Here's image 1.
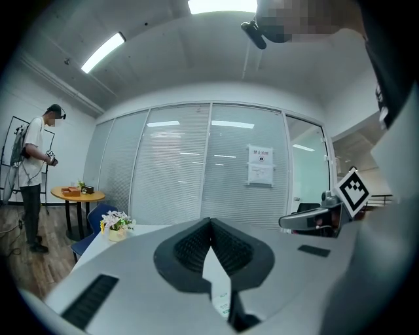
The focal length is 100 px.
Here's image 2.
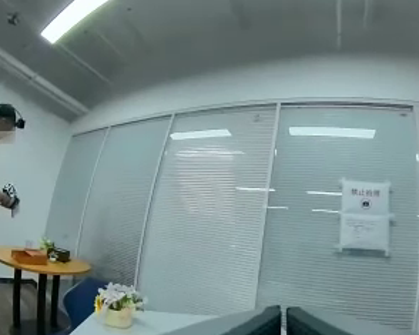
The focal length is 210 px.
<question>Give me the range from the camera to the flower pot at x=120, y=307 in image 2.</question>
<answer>3.1 feet</answer>
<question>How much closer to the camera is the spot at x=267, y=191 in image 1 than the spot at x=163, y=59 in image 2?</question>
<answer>6.5 feet</answer>
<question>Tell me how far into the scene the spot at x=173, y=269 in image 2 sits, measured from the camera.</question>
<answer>5.8 feet</answer>
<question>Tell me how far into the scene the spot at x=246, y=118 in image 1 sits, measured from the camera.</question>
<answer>4.2 feet</answer>
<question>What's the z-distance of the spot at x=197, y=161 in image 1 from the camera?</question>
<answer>4.1 feet</answer>
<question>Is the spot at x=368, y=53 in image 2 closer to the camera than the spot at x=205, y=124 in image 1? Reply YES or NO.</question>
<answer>NO</answer>
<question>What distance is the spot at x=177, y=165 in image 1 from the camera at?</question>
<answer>4.2 feet</answer>
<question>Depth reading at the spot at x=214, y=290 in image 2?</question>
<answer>4.9 feet</answer>
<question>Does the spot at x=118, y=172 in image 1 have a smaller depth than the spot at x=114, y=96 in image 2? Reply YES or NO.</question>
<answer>YES</answer>
